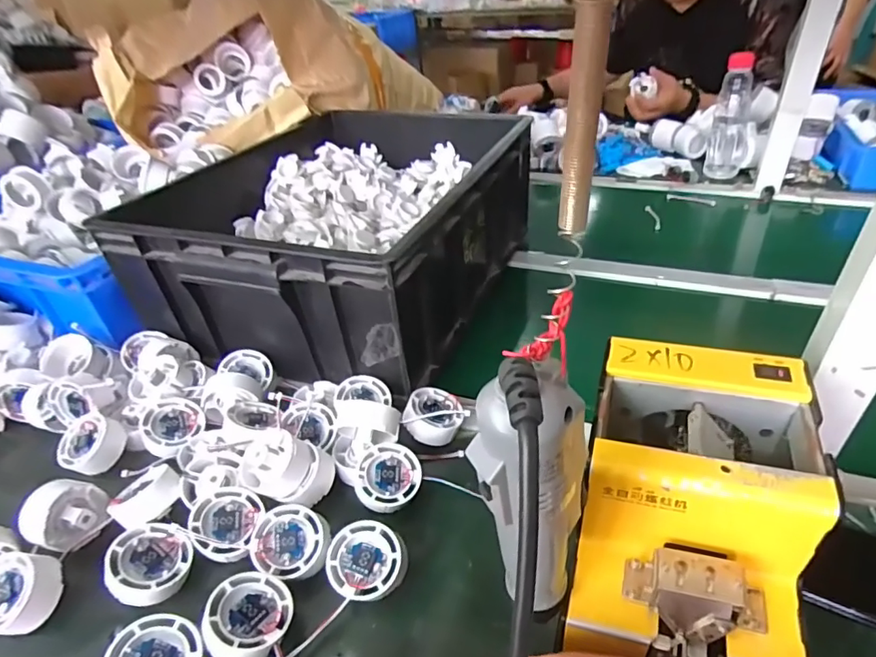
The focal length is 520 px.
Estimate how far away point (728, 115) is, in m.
0.931
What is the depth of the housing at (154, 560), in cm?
39.0
